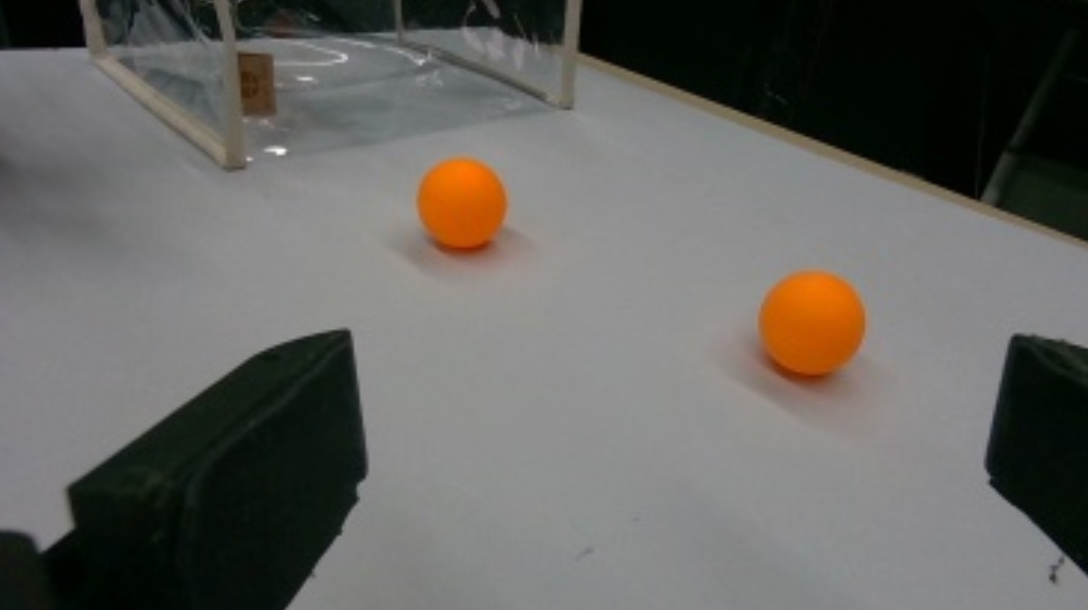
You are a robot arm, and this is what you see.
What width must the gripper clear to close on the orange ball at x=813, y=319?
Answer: I'd put it at 3.8cm.
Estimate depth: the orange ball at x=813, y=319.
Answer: That's 23.6cm.
